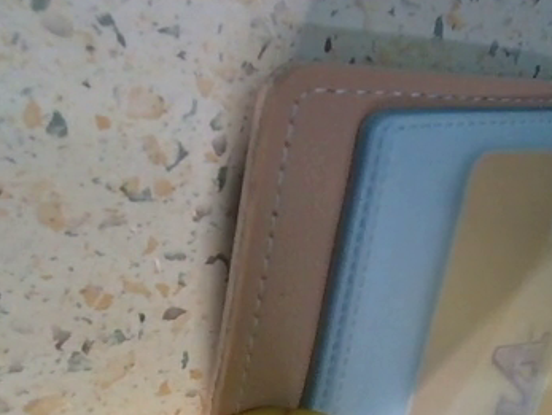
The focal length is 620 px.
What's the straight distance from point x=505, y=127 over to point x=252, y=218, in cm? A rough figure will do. 4 centimetres
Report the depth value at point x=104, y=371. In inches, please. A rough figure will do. 3 inches
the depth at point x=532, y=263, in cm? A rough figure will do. 10 centimetres
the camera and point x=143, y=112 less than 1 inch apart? no
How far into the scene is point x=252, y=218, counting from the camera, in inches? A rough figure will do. 3 inches
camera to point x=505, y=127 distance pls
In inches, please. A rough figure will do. 3 inches
